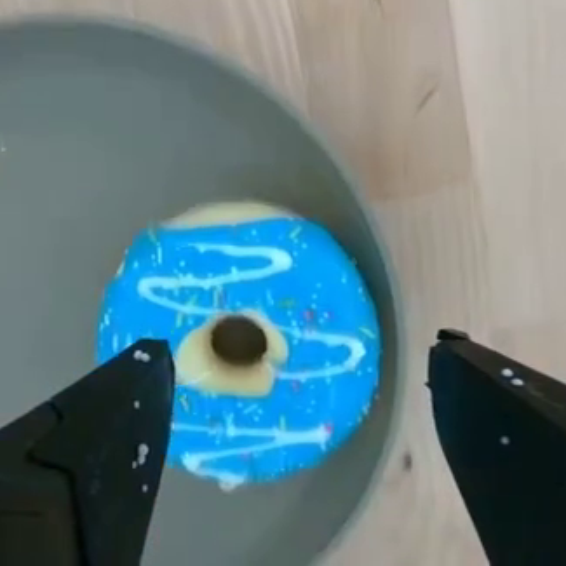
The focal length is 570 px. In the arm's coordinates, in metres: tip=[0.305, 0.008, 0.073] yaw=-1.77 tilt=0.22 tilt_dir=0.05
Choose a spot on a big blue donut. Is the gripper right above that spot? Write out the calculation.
Big blue donut: pixel (241, 343)
Spot straight below the gripper: (294, 298)
Offset right in the picture ~ -0.014 m
Offset up in the picture ~ -0.015 m
Picture right, in the arm's axes = (cos(yaw), sin(yaw)) = (cos(-1.77), sin(-1.77)) = (-0.198, -0.980)
Picture up, in the arm's axes = (-sin(yaw), cos(yaw)) = (0.980, -0.198)
Move = offset right * picture right + offset up * picture up = -0.014 * (-0.198, -0.980) + (-0.015) * (0.980, -0.198) = (-0.012, 0.017) m
Goal = tip + move = (0.305, 0.008) + (-0.012, 0.017) = (0.293, 0.025) m
Distance to move = sqrt((-0.012)**2 + 0.017**2) = 0.021 m
Lined up (within 0.02 m)? 0.021 >= 0.02, so no
